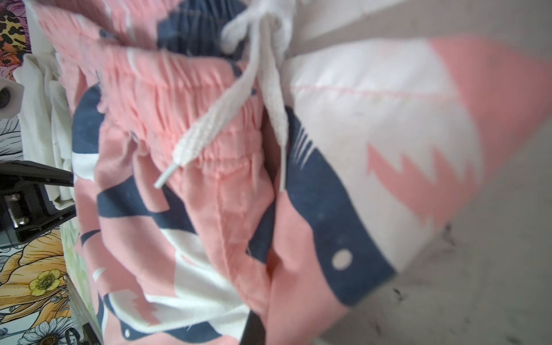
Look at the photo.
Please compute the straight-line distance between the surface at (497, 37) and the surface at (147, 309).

Taking depth into account, the surface at (497, 37) and the surface at (147, 309) are 16.0 cm apart.

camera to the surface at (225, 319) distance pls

Looking through the camera, the surface at (225, 319) is about 9.4 cm away.

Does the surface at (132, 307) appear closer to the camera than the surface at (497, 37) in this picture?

no

